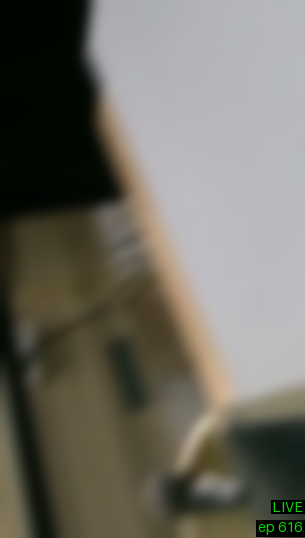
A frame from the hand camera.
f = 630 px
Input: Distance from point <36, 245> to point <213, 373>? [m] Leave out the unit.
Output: 1.416
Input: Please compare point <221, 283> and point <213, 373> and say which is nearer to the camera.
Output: point <221, 283>
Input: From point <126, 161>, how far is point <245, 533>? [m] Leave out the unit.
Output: 0.513
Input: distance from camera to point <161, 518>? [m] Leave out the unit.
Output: 1.462
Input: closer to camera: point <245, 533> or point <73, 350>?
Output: point <245, 533>
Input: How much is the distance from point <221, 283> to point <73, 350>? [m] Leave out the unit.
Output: 1.241
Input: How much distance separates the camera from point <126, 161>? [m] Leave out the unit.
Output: 0.731
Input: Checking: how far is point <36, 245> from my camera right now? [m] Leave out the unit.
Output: 1.919
